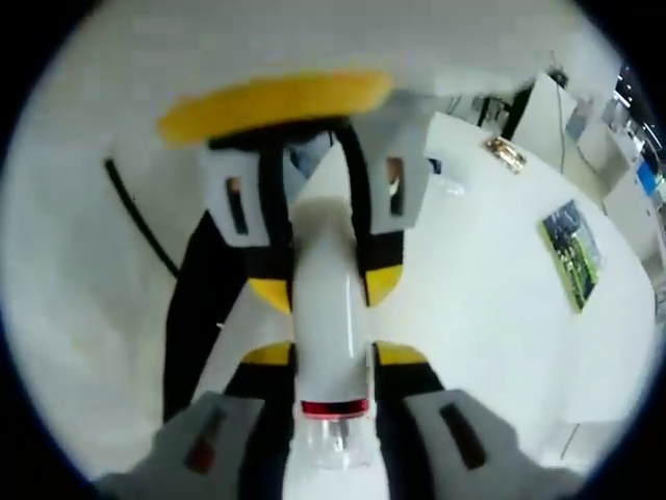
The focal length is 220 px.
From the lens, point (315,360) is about 3.8 inches away.
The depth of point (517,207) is 6.8 inches.
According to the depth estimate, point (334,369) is 3.7 inches from the camera.
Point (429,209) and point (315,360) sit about 6.0 inches from each other.
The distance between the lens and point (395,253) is 4.0 inches.
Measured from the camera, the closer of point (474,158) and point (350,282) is point (350,282).
